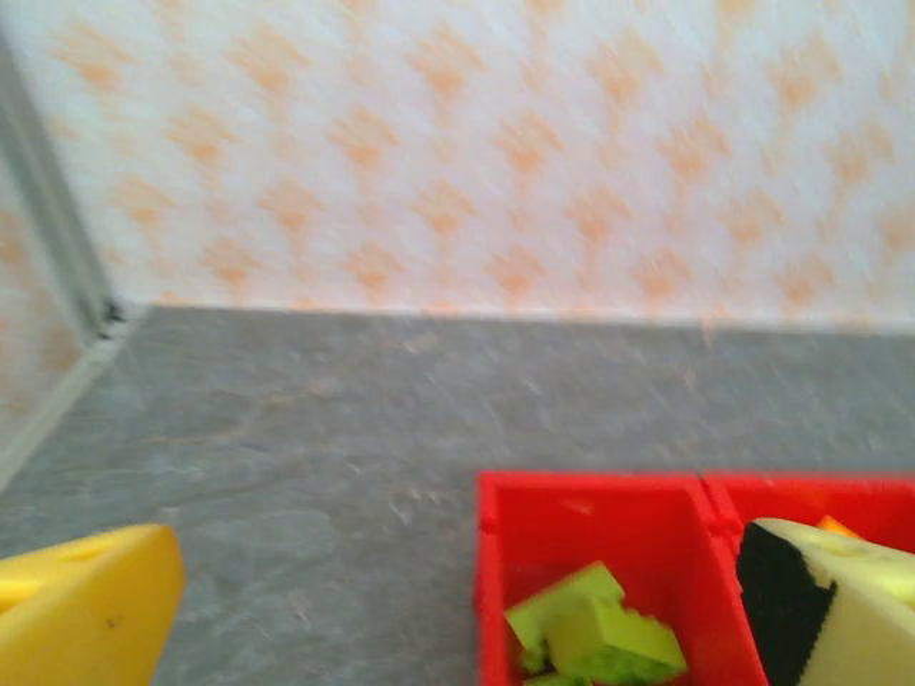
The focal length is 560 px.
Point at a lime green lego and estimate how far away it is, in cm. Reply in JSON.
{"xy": [529, 618], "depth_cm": 29.3}
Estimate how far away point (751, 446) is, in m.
0.424
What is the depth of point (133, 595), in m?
0.083
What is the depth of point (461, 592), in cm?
33.0
